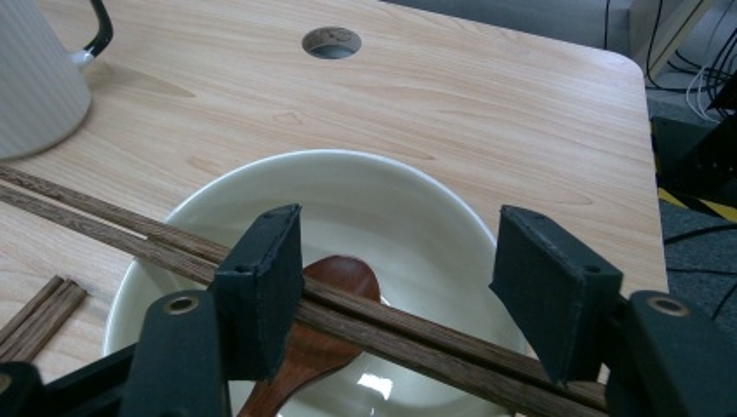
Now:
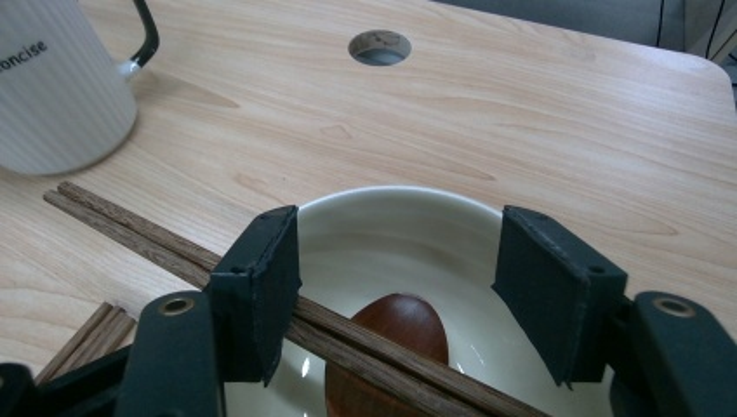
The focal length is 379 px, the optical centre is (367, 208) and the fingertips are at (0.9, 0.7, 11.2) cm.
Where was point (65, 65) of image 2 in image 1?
[20, 56]
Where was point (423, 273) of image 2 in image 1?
[359, 235]
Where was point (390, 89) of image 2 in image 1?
[340, 80]
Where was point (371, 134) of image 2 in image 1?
[321, 120]
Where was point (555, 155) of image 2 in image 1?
[489, 137]
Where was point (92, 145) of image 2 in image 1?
[45, 131]
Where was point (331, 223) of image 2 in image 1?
[273, 193]
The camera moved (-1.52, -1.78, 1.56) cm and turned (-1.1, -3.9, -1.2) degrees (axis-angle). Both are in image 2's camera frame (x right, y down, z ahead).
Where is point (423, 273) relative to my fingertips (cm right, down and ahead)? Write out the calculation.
Same point in image 1: (359, 235)
Lens distortion: small
Corrected for the turn = (359, 235) rotated by (1.1, 3.9, 1.2) degrees = (384, 228)
Disparity in y = 228 - 273 = -45 px
Pixels from centre = 228 - 208 = 20 px
Depth = (focal length * move down - pixels from centre * move ahead) / disparity = (379 * (-1.78) - 20 * 1.56) / (-45) = (-674.62 - 31.2) / (-45) = -705.82 / (-45) = 15.7 cm
Right of the camera = (x - centre x) * depth / focal length = (423 - 367) * 15.7 / 379 = 2.3 cm
Down from the camera = (y - centre y) * depth / focal length = (273 - 208) * 15.7 / 379 = 2.7 cm
From the fingertips = (right, down, depth) - fingertips = (2.3, 2.7, 15.7) - (0.9, 0.7, 11.2) = (1.4, 2.0, 4.5) cm
Between the fingers? no
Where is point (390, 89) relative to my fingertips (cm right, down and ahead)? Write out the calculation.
Same point in image 1: (340, 80)
Lens distortion: small
Corrected for the turn = (340, 80) rotated by (1.1, 3.9, 1.2) degrees = (369, 72)
Disparity in x = 369 - 390 = -21 px
Pixels from centre = 369 - 367 = 2 px
Depth = (focal length * move right - pixels from centre * move ahead) / disparity = (379 * (-1.52) - 2 * 1.56) / (-21) = (-576.08 - 3.12) / (-21) = -579.2 / (-21) = 27.6 cm
Right of the camera = (x - centre x) * depth / focal length = (390 - 367) * 27.6 / 379 = 1.7 cm
Down from the camera = (y - centre y) * depth / focal length = (89 - 208) * 27.6 / 379 = -8.7 cm
From the fingertips = (right, down, depth) - fingertips = (1.7, -8.7, 27.6) - (0.9, 0.7, 11.2) = (0.8, -9.4, 16.4) cm
Between the fingers? no
